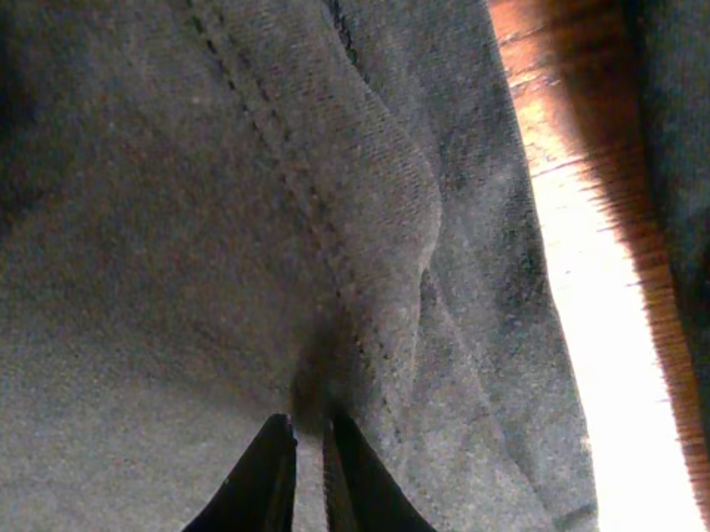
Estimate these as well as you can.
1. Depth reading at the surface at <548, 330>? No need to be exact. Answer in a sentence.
The surface at <548, 330> has a depth from the camera of 10 cm.
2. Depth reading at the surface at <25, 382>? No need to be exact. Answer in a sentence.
The surface at <25, 382> has a depth from the camera of 11 cm.
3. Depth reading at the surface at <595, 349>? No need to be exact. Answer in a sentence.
The surface at <595, 349> has a depth from the camera of 10 cm.
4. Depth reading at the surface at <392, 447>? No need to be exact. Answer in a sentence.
The surface at <392, 447> has a depth from the camera of 11 cm.
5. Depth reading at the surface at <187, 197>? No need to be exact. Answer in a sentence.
The surface at <187, 197> has a depth from the camera of 9 cm.
